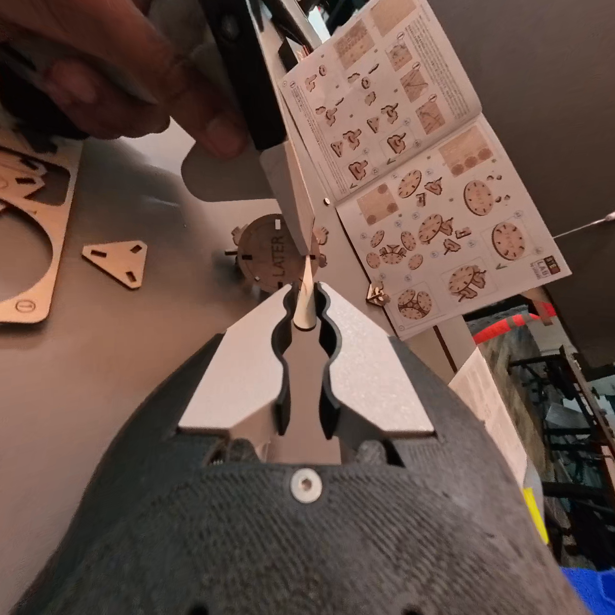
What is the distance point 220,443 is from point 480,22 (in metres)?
0.449

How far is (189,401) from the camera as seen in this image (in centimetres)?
7.0

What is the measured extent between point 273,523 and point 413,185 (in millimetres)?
321

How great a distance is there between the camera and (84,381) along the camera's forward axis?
11.3 cm

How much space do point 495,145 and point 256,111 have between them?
0.880 feet

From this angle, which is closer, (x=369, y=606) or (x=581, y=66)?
(x=369, y=606)

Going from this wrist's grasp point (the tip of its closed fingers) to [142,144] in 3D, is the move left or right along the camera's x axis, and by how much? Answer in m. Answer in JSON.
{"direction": "left", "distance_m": 0.110}

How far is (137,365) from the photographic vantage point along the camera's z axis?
12.8cm

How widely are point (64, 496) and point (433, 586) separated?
0.425 feet

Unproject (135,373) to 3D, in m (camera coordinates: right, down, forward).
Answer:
(-0.084, 0.032, 0.126)

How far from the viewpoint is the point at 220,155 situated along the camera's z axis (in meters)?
0.118

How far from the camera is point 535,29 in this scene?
26.0cm

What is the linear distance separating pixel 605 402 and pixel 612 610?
571.4cm

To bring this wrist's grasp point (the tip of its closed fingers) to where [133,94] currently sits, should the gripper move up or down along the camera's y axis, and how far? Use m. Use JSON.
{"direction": "up", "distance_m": 0.083}

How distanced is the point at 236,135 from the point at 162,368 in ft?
0.390

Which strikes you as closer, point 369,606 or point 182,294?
point 369,606

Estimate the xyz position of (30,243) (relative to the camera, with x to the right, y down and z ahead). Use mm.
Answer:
(-125, -29, 117)

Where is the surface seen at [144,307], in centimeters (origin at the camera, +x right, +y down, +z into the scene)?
(-8.8, 0.0, 13.9)

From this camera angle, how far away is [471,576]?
0.040 m

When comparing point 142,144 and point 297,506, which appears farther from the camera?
point 142,144

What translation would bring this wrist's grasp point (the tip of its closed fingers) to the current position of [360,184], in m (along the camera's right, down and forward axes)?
(0.063, -0.133, 0.155)

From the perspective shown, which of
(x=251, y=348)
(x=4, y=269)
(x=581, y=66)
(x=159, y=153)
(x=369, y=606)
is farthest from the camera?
(x=581, y=66)

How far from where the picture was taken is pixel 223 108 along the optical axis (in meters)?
0.109

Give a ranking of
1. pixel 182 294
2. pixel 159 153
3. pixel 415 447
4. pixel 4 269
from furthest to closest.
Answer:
pixel 159 153
pixel 182 294
pixel 4 269
pixel 415 447

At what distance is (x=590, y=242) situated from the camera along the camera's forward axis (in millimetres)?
252

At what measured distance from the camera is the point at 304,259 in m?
0.164

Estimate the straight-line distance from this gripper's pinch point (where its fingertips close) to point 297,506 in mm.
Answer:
117
